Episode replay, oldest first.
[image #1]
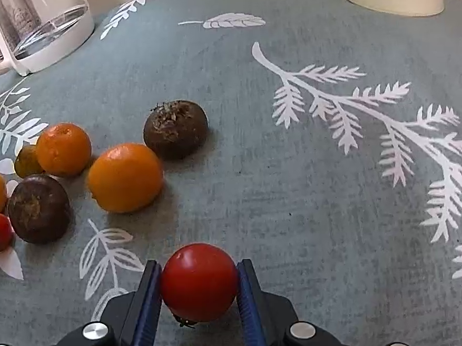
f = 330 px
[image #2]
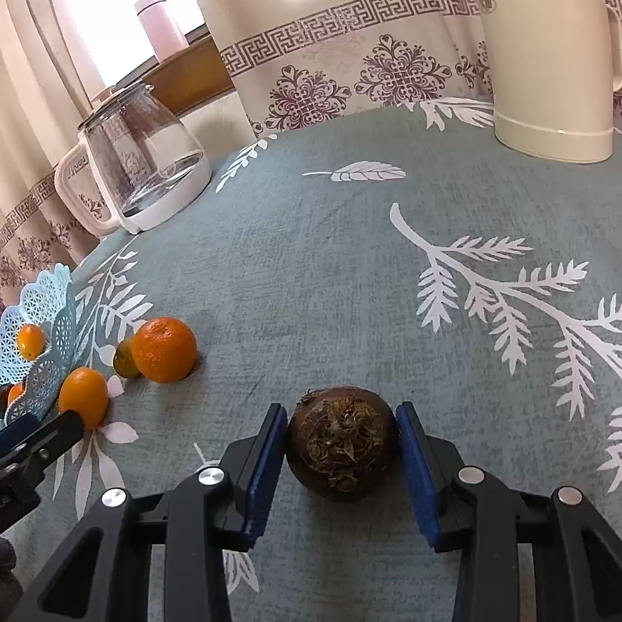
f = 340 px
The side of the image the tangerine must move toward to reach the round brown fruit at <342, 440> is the right.
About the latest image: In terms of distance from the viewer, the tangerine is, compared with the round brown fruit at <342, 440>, farther.
